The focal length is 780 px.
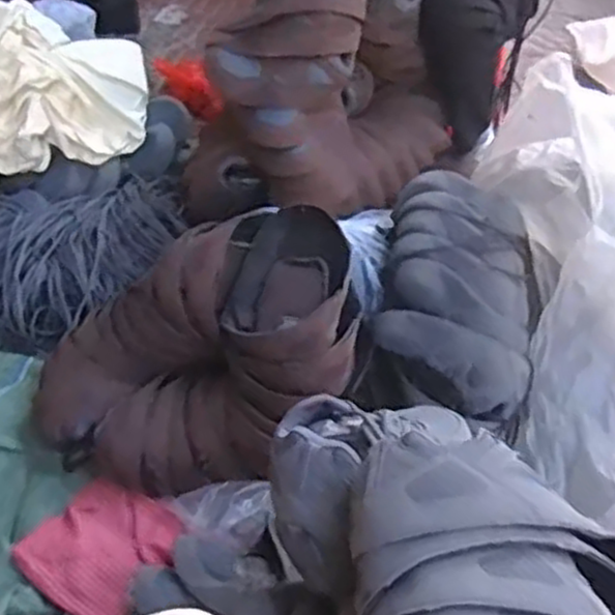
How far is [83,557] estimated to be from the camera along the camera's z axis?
34.68 inches

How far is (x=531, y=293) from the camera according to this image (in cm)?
101.6

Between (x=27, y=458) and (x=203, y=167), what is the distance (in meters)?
0.51

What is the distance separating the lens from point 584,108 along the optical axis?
1.00 metres

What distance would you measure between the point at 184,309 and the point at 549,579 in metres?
0.58

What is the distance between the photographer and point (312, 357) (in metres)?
0.91

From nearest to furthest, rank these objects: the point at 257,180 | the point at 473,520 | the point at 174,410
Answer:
the point at 473,520
the point at 174,410
the point at 257,180

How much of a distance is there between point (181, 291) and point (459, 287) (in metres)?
0.34

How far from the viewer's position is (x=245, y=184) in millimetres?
1192

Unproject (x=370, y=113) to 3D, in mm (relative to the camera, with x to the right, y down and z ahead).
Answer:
(95, -296, 1238)

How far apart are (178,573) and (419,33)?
81.6 centimetres

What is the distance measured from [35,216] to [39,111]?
0.527 ft

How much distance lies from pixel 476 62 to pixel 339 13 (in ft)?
0.79

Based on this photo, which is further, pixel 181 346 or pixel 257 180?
pixel 257 180

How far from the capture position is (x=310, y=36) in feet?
3.54

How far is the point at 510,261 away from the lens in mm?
994

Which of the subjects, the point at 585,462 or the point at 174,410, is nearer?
the point at 585,462

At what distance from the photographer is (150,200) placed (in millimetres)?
1266

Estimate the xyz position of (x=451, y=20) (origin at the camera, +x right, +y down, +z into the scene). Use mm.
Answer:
(204, -405, 1154)

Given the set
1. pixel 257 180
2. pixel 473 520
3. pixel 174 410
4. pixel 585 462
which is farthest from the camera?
pixel 257 180

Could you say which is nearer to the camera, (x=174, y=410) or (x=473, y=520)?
(x=473, y=520)

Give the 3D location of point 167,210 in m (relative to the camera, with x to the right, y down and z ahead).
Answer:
(-0.224, -0.152, 1.259)

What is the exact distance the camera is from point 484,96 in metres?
1.24
